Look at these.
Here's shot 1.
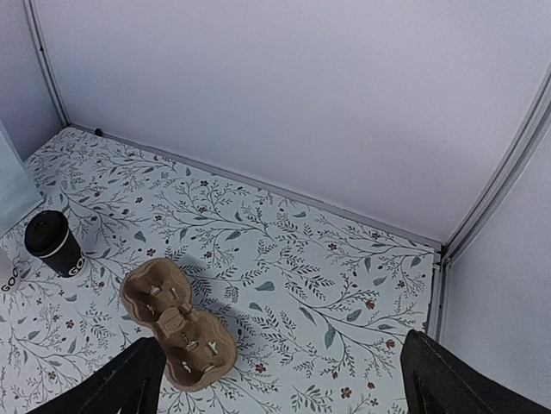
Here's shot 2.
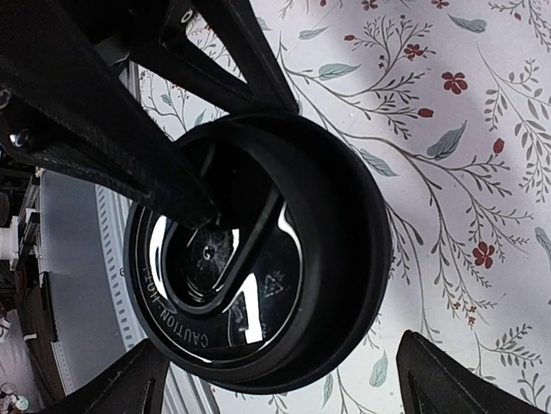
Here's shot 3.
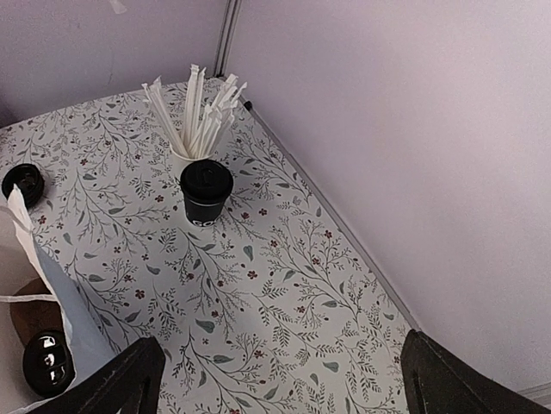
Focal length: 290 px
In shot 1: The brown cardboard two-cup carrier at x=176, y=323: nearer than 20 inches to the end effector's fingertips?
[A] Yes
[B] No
A
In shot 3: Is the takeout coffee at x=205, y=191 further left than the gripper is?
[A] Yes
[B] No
A
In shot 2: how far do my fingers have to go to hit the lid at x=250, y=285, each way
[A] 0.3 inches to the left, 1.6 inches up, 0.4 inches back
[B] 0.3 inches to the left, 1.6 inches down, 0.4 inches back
A
